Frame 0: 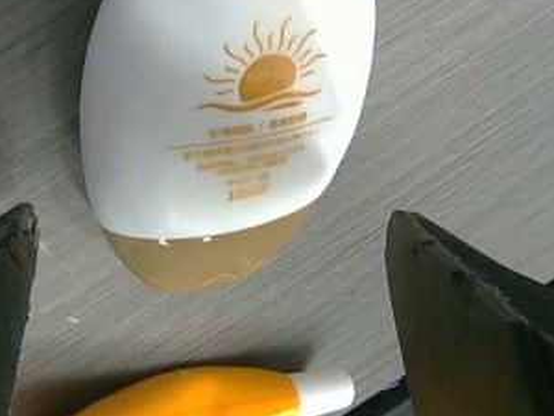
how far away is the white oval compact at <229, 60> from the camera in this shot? Roughly 12.7 cm.
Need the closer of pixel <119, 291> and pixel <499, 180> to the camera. Pixel <119, 291>.
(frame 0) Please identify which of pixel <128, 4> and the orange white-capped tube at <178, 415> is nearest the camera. Pixel <128, 4>.
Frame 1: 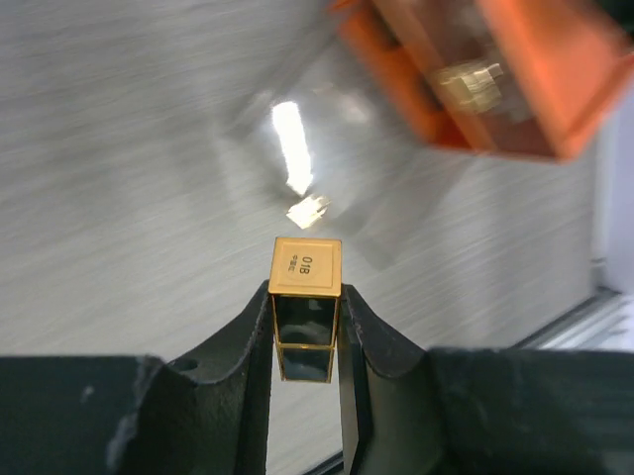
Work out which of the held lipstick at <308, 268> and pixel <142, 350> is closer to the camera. The held lipstick at <308, 268>.
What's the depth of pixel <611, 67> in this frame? Roughly 25.7 cm.
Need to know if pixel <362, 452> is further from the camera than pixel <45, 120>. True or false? False.
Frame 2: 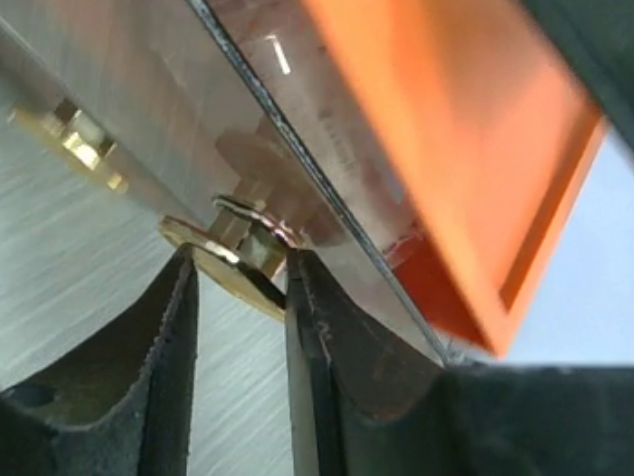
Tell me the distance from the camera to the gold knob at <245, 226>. Roughly 14.9 cm.
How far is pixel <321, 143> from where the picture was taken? Roughly 13.2 cm.
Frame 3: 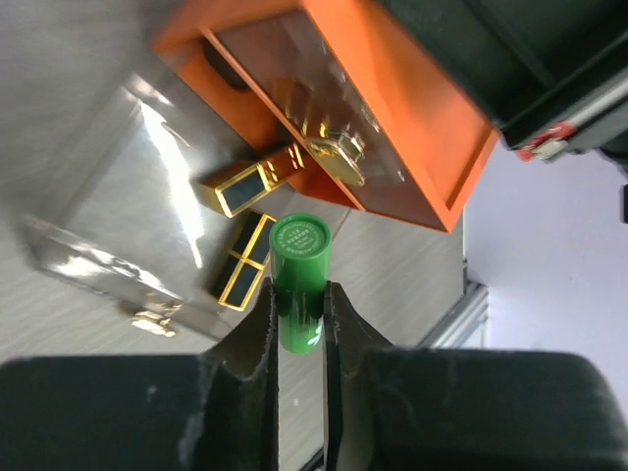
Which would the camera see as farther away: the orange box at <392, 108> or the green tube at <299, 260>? The orange box.
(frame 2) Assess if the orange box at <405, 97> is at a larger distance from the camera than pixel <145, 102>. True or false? False.
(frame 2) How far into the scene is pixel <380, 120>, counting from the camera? Roughly 11.9 cm.
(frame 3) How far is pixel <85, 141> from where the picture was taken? Roughly 22.4 cm.
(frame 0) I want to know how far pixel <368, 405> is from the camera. Roughly 35.3 cm.
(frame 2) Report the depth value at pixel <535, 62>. Roughly 17.6 cm.
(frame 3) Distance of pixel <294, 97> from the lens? Roughly 20.1 cm.
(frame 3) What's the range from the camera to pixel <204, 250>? Roughly 29.4 cm.
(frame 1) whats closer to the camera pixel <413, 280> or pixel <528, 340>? Pixel <413, 280>.
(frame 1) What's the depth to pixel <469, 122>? Roughly 31.1 cm.
